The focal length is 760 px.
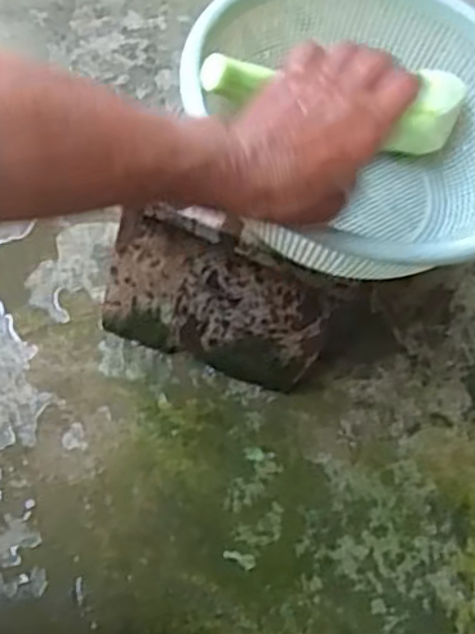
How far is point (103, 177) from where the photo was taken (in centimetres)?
34.9

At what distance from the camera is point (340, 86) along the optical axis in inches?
16.99

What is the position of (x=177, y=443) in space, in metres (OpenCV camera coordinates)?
(-0.054, 0.114, 0.673)

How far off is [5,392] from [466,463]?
1.401 feet

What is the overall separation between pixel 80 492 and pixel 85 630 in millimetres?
114

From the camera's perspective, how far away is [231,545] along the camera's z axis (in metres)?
0.622

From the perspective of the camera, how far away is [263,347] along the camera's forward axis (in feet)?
2.255

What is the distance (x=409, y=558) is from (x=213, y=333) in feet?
0.849

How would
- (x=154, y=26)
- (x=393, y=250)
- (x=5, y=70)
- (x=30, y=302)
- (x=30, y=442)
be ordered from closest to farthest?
(x=5, y=70) → (x=393, y=250) → (x=30, y=442) → (x=30, y=302) → (x=154, y=26)

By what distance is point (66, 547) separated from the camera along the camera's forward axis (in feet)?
1.979

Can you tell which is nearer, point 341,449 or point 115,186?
point 115,186

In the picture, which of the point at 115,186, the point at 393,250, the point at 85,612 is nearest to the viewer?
the point at 115,186

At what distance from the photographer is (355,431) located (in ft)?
2.320

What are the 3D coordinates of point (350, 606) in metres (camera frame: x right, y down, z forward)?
(0.091, 0.234, 0.605)

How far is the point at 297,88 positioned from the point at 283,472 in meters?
0.356

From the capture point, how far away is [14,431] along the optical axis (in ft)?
2.151

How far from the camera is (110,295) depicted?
70.0 centimetres

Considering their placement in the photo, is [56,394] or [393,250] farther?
[56,394]

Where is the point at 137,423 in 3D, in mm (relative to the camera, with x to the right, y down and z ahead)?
(-91, 97, 678)

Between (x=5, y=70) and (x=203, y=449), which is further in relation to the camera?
(x=203, y=449)

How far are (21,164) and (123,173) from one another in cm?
4.9

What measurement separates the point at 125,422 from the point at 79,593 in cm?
15.8

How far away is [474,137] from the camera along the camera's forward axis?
2.127 feet
